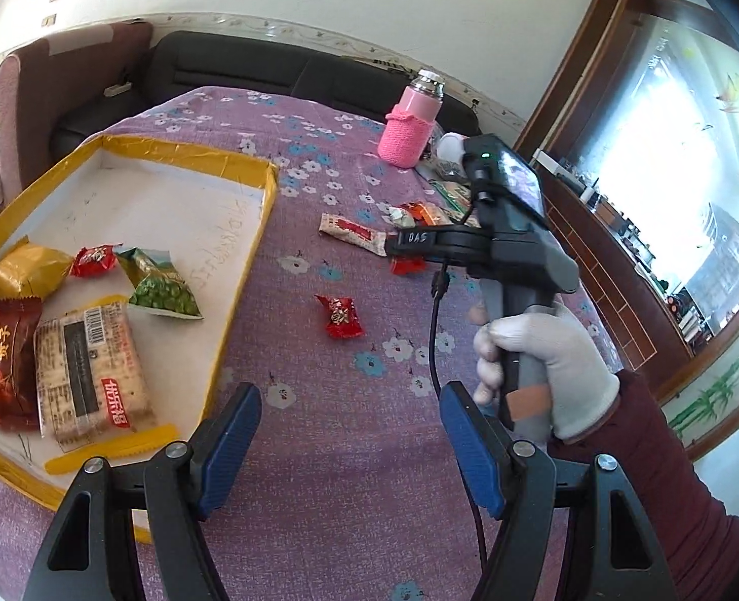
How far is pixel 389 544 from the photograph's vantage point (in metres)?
0.137

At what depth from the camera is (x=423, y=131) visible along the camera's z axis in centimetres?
48.4

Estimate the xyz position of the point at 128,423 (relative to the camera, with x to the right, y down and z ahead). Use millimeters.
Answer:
(-118, 61, 112)

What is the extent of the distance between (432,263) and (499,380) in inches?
6.99

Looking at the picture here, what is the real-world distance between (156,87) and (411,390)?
171.7 centimetres

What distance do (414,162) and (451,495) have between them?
527mm

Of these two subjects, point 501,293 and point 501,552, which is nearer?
point 501,552

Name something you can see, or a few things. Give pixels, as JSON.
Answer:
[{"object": "yellow-rimmed tray", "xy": [259, 215]}]

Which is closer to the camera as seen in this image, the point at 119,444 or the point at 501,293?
the point at 119,444

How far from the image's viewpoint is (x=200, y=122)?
398 mm

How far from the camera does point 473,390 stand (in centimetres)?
24.8

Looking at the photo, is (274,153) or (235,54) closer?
(274,153)

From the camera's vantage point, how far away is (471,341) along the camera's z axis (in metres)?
0.290

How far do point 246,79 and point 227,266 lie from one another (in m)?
1.459

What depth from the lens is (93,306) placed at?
136 mm

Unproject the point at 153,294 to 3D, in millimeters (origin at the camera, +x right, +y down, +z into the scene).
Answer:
(-130, -4, 157)

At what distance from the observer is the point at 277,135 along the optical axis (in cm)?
45.0

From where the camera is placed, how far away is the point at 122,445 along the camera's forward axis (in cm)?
10.8
